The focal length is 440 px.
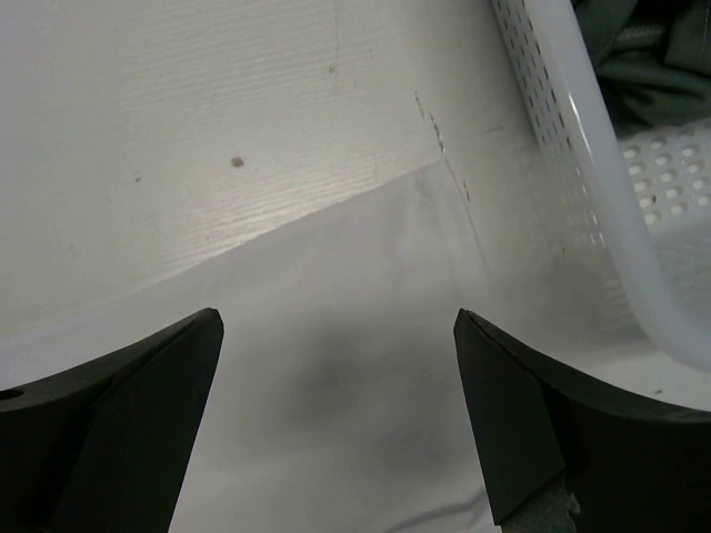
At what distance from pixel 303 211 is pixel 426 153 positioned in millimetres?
74

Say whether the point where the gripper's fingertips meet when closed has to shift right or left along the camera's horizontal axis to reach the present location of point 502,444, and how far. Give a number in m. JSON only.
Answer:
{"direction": "right", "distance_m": 0.042}

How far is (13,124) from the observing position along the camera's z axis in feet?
0.769

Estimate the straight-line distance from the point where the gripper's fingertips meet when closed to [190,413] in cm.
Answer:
5.4

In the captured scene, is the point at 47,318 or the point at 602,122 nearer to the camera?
the point at 602,122

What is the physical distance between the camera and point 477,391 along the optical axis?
125 mm

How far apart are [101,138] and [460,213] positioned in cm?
20.0

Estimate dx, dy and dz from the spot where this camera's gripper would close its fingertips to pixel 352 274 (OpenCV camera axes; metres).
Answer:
(0.005, -0.016, 0.088)

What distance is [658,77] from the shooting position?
0.644 ft

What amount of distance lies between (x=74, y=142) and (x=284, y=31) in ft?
0.426

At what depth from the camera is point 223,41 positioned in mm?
236

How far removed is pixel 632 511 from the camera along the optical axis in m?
0.060

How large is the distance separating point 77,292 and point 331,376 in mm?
146

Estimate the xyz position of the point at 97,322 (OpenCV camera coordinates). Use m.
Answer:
(-0.141, 0.027, 0.235)

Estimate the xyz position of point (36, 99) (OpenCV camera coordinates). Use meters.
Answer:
(-0.174, -0.095, 0.235)

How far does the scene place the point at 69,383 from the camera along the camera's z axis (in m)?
0.082

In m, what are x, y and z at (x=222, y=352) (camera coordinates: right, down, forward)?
(-0.073, 0.043, 0.237)

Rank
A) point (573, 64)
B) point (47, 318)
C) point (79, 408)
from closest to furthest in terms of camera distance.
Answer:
1. point (79, 408)
2. point (573, 64)
3. point (47, 318)

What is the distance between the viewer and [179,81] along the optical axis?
0.236m

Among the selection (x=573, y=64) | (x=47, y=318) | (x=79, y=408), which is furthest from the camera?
(x=47, y=318)

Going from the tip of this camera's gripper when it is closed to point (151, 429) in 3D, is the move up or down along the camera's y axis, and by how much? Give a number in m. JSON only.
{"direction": "down", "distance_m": 0.019}

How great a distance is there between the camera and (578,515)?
7.3 centimetres

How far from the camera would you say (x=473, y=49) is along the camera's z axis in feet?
0.782

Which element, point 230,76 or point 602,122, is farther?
point 230,76

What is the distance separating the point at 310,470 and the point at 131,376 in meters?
0.172

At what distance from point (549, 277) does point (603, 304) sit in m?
0.034

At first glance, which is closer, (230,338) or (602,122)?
(602,122)
